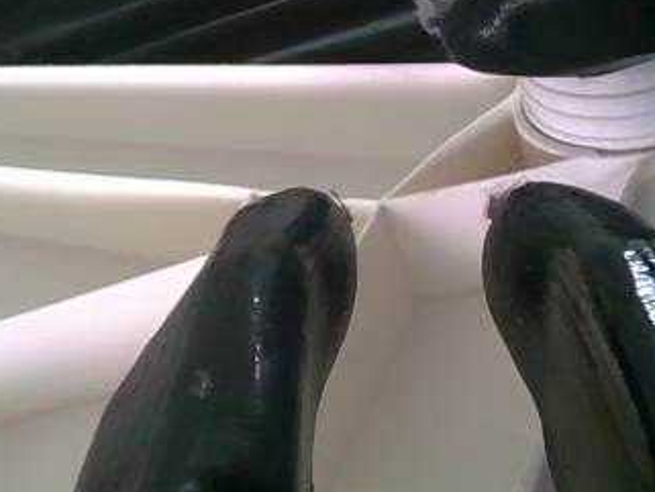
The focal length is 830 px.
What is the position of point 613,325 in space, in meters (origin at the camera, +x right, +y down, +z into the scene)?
(0.023, 0.006, 0.066)

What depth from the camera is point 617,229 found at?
7.4 centimetres

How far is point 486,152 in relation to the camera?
0.604 ft

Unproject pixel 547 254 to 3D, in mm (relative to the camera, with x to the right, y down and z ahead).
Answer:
(21, 1, 79)

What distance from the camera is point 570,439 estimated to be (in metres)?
0.07

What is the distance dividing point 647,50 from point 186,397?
0.12 metres

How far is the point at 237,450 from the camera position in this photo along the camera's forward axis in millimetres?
60

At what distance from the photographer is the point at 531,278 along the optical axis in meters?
0.08

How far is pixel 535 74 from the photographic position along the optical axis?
15.5 cm

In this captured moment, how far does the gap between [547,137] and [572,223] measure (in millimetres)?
103

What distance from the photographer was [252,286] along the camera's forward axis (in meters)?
0.07

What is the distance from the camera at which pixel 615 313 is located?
0.219 feet

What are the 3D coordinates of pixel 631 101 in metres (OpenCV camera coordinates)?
(0.059, -0.028, 0.156)

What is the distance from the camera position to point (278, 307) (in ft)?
0.23
